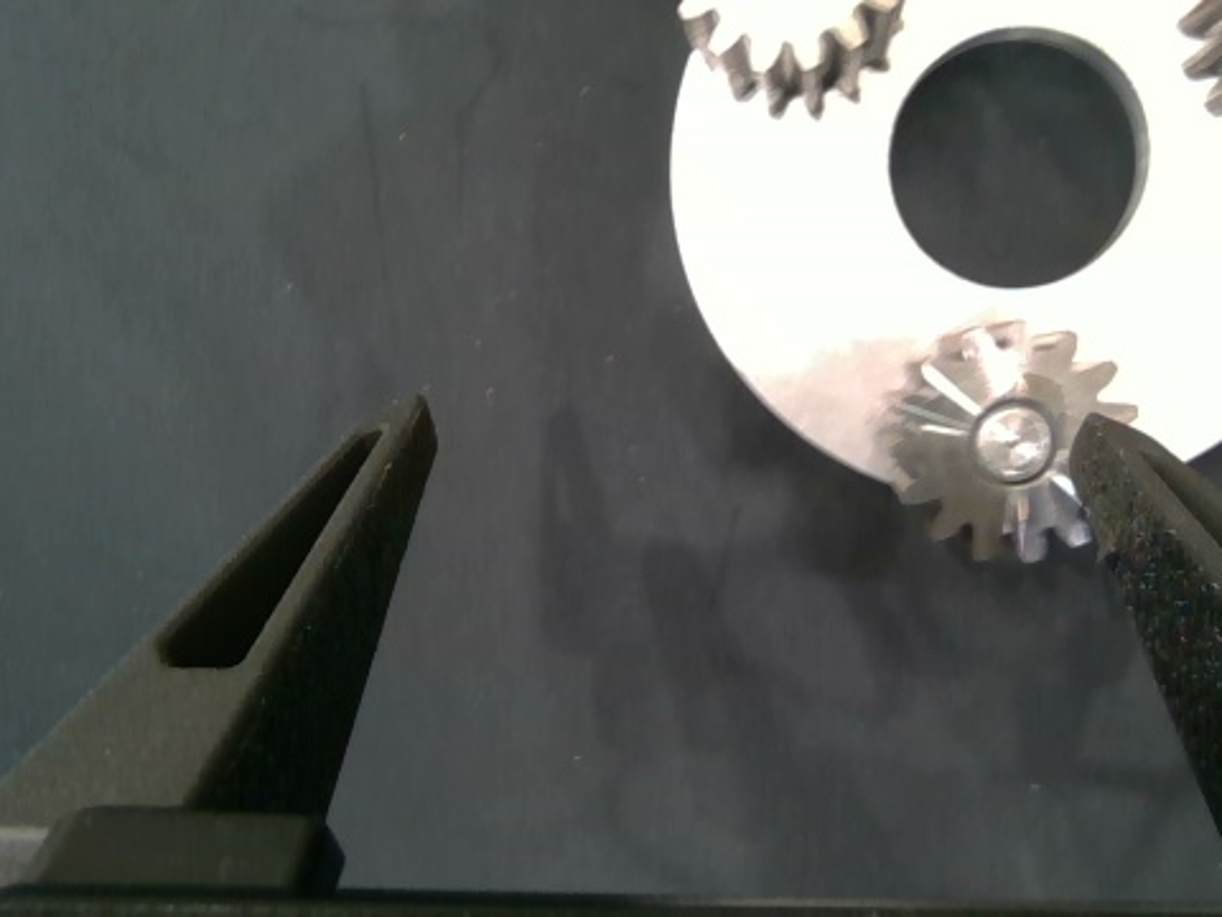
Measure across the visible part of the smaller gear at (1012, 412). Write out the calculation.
True span: about 3.9 cm
Edges: (968, 531), (1043, 333)
Apparent span = sqrt((1043 - 968)^2 + (531 - 333)^2) = 212 px
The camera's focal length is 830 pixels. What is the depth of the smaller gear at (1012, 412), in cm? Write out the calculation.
Depth = focal length * true span / apparent span = 830 * 3.9 / 212 = 15.3 cm
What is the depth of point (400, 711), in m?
0.206
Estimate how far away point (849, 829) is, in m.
0.193
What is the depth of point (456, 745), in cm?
20.4
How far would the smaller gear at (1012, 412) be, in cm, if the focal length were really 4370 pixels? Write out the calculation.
Depth = focal length * true span / apparent span = 4370 * 3.9 / 212 = 80.4 cm
